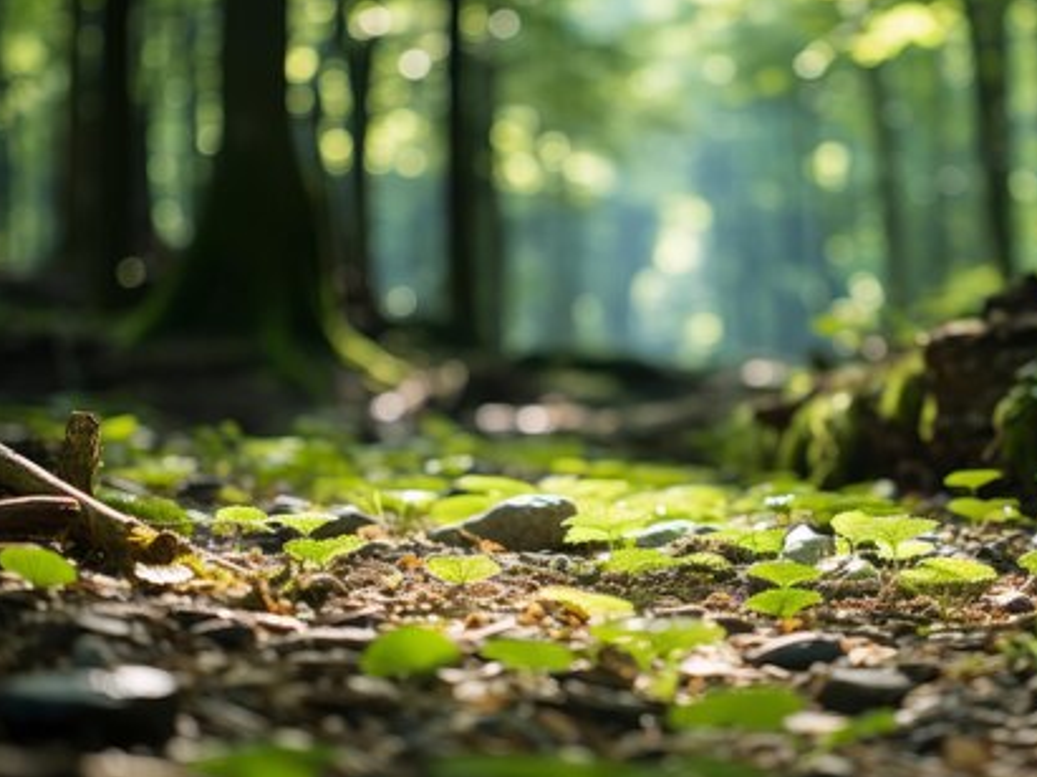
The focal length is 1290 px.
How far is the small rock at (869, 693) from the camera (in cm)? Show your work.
Edge pixels: (816, 690), (910, 689)
True size ≈ 18.9 cm
Size in pixels = √((910 − 816)² + (690 − 689)²) = 94 px
Depth = focal length × true size ÷ size in pixels = 1290 × 18.9 ÷ 94 = 259.4 cm
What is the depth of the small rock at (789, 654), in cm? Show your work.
Edge pixels: (746, 659), (844, 648)
True size ≈ 22.1 cm
Size in pixels = √((844 − 746)² + (659 − 648)²) = 99 px
Depth = focal length × true size ÷ size in pixels = 1290 × 22.1 ÷ 99 = 288.0 cm
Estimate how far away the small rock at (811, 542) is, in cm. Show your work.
Edge pixels: (784, 537), (832, 554)
True size ≈ 15.8 cm
Size in pixels = √((832 − 784)² + (554 − 537)²) = 51 px
Depth = focal length × true size ÷ size in pixels = 1290 × 15.8 ÷ 51 = 399.6 cm
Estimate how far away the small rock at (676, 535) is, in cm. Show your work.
Edge pixels: (633, 543), (710, 527)
True size ≈ 25.8 cm
Size in pixels = √((710 − 633)² + (543 − 527)²) = 79 px
Depth = focal length × true size ÷ size in pixels = 1290 × 25.8 ÷ 79 = 421.3 cm
